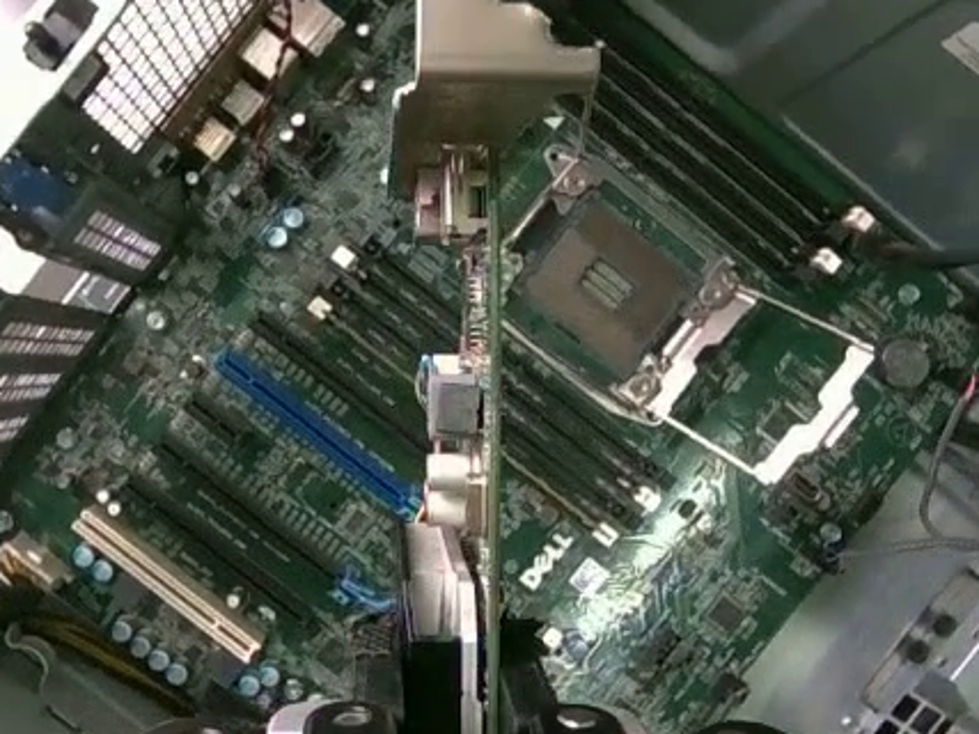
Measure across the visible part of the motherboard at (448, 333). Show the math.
Physical size ≈ 31.8 cm
Endpoints: (178, 688), (668, 46)
Size in pixels = √((668 − 178)² + (688 − 46)²) = 808 px
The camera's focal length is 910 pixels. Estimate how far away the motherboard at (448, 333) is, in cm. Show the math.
Distance from the camera = focal length × physical size ÷ size in pixels = 910 × 31.8 ÷ 808 = 35.8 cm
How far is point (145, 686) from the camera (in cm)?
34.9
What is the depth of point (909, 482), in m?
0.364
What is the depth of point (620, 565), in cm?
35.8
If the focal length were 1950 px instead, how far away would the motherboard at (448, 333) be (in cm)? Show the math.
Distance from the camera = focal length × physical size ÷ size in pixels = 1950 × 31.8 ÷ 808 = 76.7 cm
